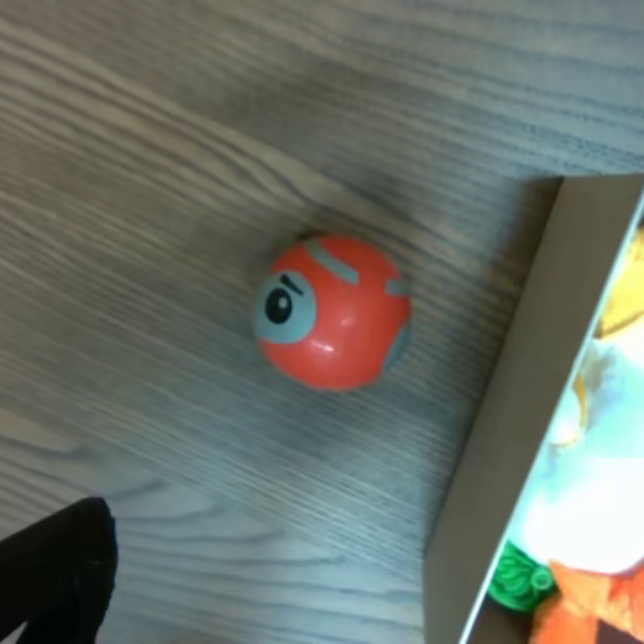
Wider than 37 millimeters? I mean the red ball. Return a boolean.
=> true
